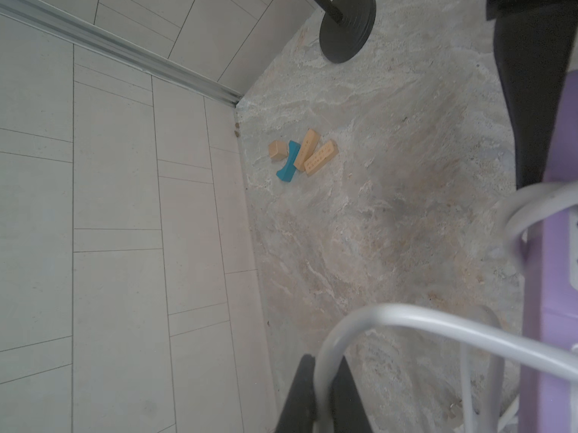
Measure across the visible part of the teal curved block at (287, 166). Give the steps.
Real size: about 7.7 cm
Edges: (282, 180), (297, 143)
Size in the image = sqrt((297 - 282)^2 + (180 - 143)^2) = 40 px
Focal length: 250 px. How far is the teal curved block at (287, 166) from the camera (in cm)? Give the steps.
Distance from the camera = focal length * real size / size in the image = 250 * 7.7 / 40 = 48.1 cm
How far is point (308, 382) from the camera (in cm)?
7.6
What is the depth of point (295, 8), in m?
0.556
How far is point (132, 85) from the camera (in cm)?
53.3
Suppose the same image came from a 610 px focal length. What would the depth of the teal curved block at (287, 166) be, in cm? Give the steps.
Distance from the camera = focal length * real size / size in the image = 610 * 7.7 / 40 = 117.4 cm
